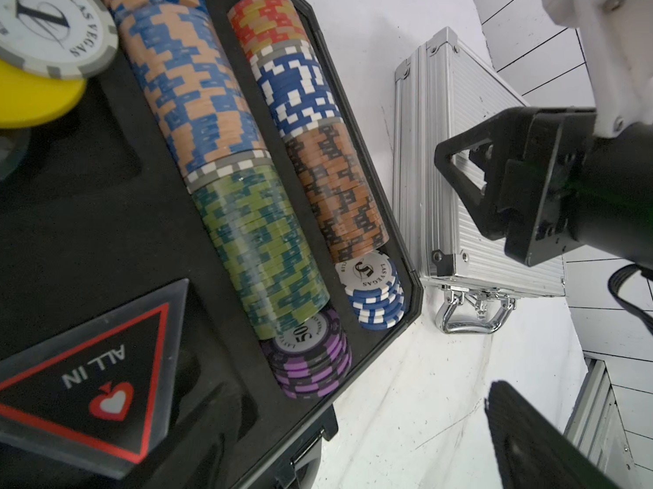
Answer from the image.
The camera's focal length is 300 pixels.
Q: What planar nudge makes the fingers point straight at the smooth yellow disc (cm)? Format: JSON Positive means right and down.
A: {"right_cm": -10.5, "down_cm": -7.9}
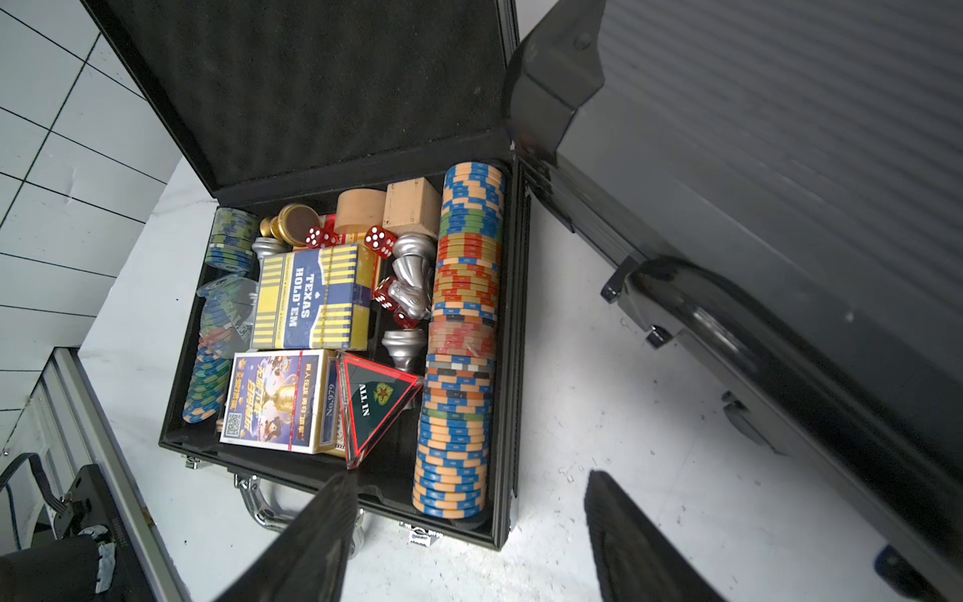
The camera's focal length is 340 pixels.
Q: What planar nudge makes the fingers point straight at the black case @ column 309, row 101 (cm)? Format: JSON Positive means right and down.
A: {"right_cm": -11.5, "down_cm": -10.1}
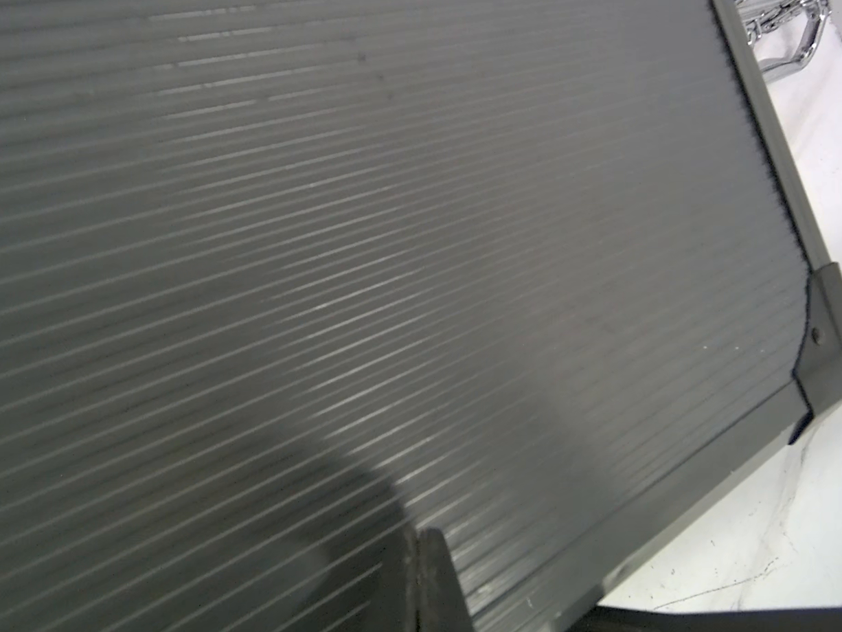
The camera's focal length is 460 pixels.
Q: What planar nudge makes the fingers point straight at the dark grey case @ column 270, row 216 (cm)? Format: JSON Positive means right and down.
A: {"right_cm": -2.5, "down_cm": -5.7}
